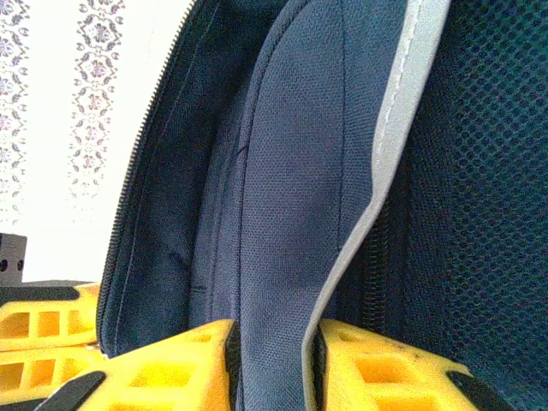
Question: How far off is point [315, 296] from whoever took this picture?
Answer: 9.1 cm

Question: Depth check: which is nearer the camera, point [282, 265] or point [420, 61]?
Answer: point [420, 61]

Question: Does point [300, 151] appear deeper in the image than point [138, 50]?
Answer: nope

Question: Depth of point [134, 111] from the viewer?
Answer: 66.7 cm

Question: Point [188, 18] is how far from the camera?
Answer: 11.8 cm

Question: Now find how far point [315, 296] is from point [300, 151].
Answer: 4.0 cm

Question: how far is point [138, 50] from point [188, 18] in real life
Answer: 59.6 cm

